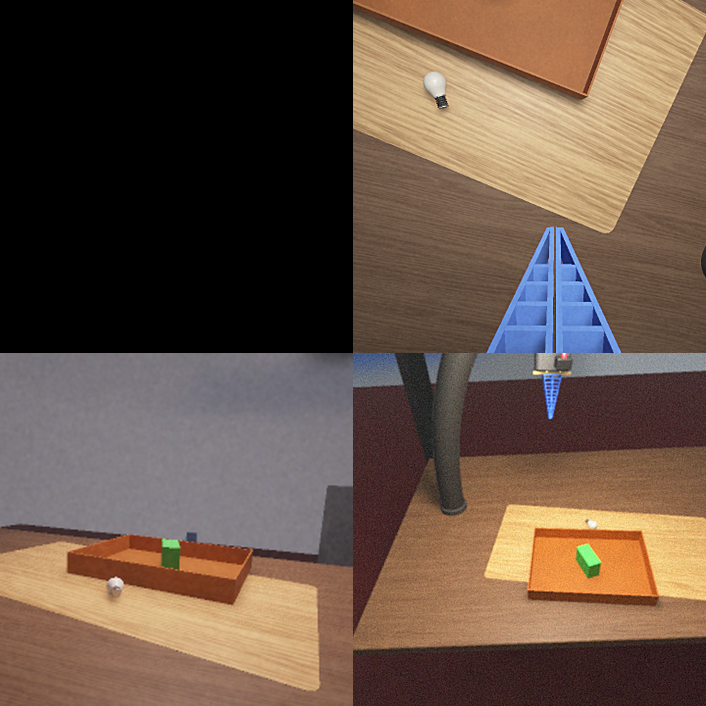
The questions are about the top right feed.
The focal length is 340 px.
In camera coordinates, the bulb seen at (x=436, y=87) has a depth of 41.5 cm.
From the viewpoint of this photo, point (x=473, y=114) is 44.5 cm away.
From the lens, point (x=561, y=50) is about 43.6 cm away.
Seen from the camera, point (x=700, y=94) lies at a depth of 45.3 cm.
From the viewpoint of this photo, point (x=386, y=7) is 42.2 cm away.
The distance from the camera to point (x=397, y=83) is 43.6 cm.
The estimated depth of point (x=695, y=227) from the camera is 47.7 cm.
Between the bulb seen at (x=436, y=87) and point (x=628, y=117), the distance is 24.5 cm.
